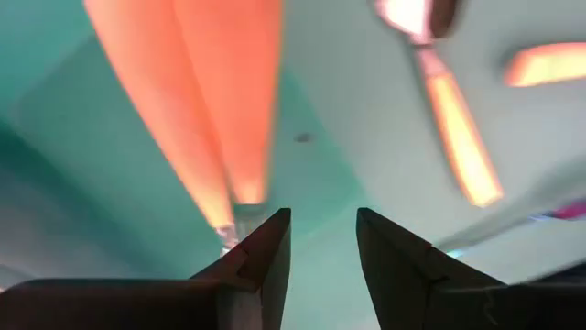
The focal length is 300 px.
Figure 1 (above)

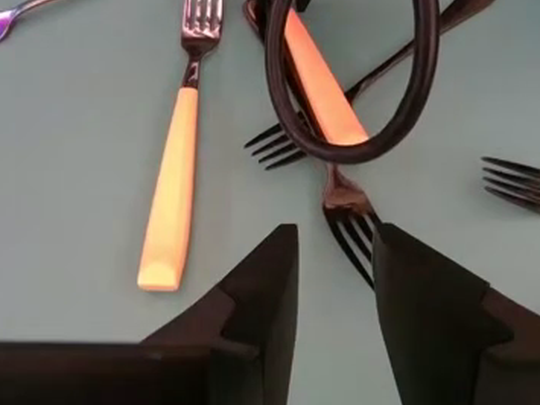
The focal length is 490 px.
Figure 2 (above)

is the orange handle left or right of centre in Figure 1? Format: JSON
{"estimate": "right"}
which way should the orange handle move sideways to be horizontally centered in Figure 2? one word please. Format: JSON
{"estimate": "right"}
